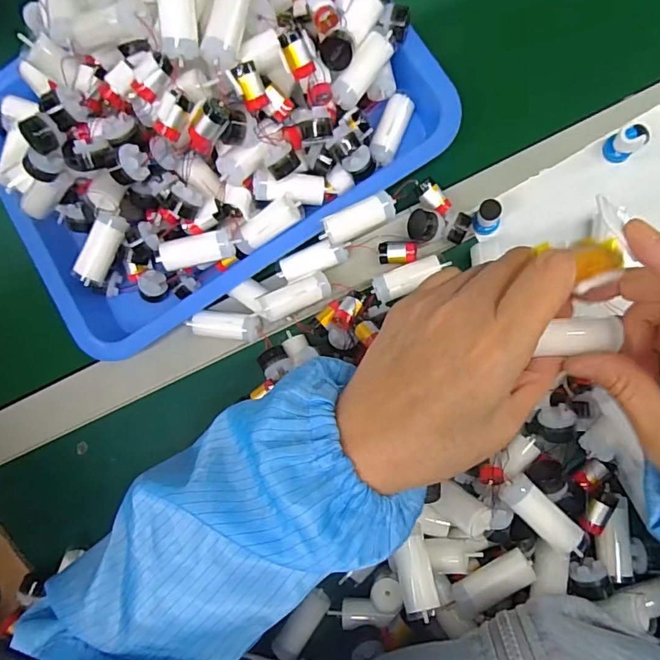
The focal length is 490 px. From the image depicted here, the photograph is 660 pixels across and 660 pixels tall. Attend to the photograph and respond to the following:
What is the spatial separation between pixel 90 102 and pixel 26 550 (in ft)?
1.099

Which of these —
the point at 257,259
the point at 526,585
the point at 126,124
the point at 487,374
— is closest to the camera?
the point at 487,374

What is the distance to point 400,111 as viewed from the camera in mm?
363

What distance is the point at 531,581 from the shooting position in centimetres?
28.0

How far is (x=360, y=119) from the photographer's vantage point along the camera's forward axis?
0.347 meters

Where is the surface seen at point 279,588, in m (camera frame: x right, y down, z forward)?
(-0.025, 0.127, 0.232)

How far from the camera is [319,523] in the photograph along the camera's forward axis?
0.201 metres

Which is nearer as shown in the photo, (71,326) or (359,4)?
(359,4)

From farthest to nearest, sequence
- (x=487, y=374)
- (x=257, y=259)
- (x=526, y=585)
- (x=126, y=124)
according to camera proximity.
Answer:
(x=257, y=259) > (x=126, y=124) > (x=526, y=585) > (x=487, y=374)

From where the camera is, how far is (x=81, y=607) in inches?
9.89

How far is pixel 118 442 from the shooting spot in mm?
389

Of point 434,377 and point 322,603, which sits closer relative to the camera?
point 434,377

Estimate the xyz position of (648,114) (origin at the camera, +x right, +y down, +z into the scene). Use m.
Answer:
(0.221, -0.148, 0.339)

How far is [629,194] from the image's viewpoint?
0.334 m

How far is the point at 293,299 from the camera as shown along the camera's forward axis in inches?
13.32

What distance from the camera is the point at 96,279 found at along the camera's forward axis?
35.6 centimetres

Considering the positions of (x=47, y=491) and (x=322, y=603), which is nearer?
(x=322, y=603)

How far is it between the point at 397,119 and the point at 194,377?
0.249 m

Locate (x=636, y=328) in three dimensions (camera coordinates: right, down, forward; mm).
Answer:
(152, 0, 236)

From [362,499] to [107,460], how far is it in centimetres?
26.2

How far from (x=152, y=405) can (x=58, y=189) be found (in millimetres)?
171

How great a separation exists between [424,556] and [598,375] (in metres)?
0.145
